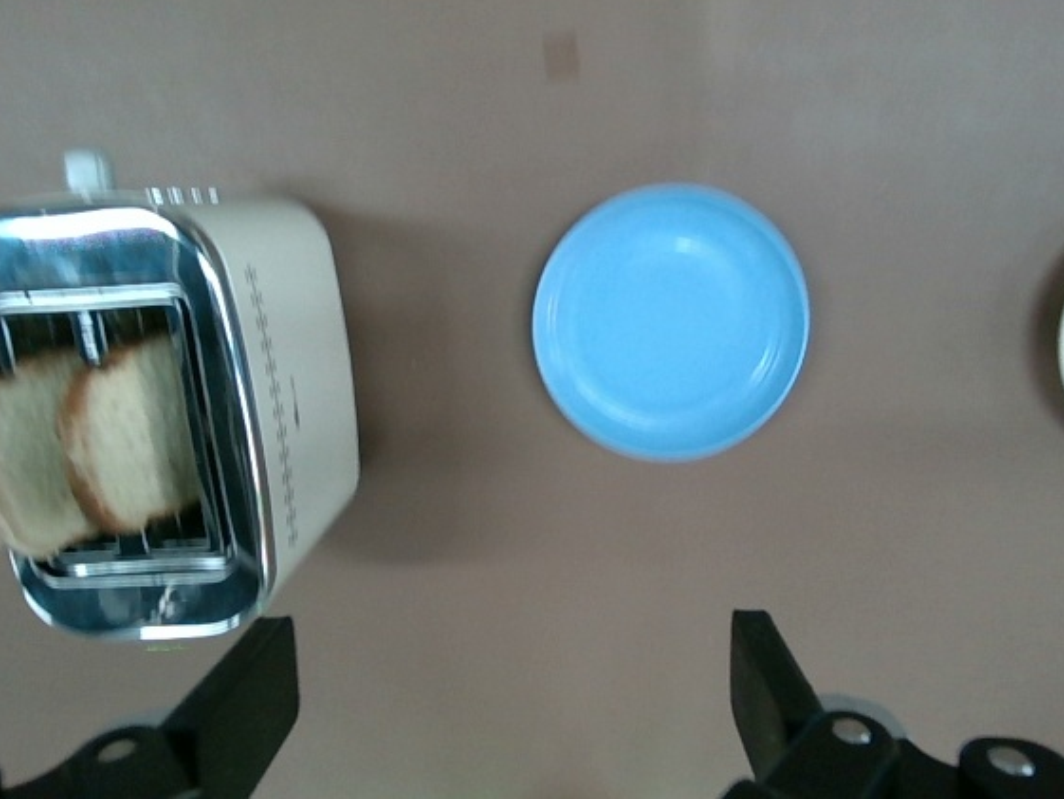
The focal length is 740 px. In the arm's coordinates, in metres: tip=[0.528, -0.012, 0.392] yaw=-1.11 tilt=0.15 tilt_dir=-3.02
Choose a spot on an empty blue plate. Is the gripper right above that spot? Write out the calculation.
Empty blue plate: at (670, 321)
Where the gripper would land: (576, 317)
Offset right in the picture: about 0.069 m
Offset up in the picture: about -0.004 m
Picture right, in the arm's axes = (cos(yaw), sin(yaw)) = (cos(-1.11), sin(-1.11)) = (0.445, -0.896)
Picture up, in the arm's axes = (-sin(yaw), cos(yaw)) = (0.896, 0.445)
Move = offset right * picture right + offset up * picture up = 0.069 * (0.445, -0.896) + (-0.004) * (0.896, 0.445) = (0.027, -0.064) m
Target = tip + move = (0.528, -0.012) + (0.027, -0.064) = (0.555, -0.076) m
Distance to move = sqrt(0.027^2 + (-0.064)^2) = 0.069 m
Lined up (within 0.02 m)? 0.069 >= 0.02, so no
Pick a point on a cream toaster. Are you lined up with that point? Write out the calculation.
Cream toaster: at (294, 382)
Where the gripper would land: (576, 317)
Offset right in the picture: about -0.169 m
Offset up in the picture: about -0.018 m
Picture right, in the arm's axes = (cos(yaw), sin(yaw)) = (cos(-1.11), sin(-1.11)) = (0.445, -0.896)
Picture up, in the arm's axes = (-sin(yaw), cos(yaw)) = (0.896, 0.445)
Move = offset right * picture right + offset up * picture up = -0.169 * (0.445, -0.896) + (-0.018) * (0.896, 0.445) = (-0.091, 0.143) m
Target = tip + move = (0.528, -0.012) + (-0.091, 0.143) = (0.437, 0.131) m
Distance to move = sqrt((-0.091)^2 + 0.143^2) = 0.169 m
Lined up (within 0.02 m)? 0.169 >= 0.02, so no
